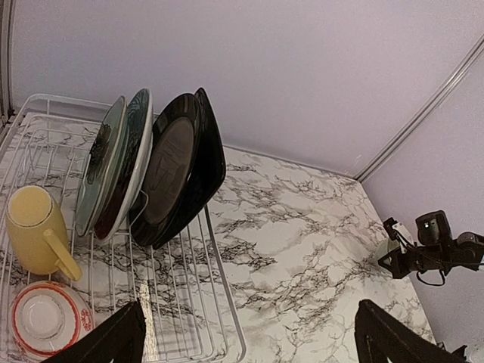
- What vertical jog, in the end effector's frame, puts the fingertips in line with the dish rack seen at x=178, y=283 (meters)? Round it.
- Down by 0.20 m.
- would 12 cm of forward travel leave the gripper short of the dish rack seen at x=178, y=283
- Yes.
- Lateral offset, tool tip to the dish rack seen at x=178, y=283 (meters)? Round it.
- Left by 0.11 m.
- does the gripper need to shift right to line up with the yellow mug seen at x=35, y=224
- No.
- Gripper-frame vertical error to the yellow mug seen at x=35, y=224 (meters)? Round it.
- Down by 0.03 m.
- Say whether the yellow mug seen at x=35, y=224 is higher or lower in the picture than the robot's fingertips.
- Higher.
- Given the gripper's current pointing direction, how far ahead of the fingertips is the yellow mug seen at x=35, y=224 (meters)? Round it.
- 0.10 m.
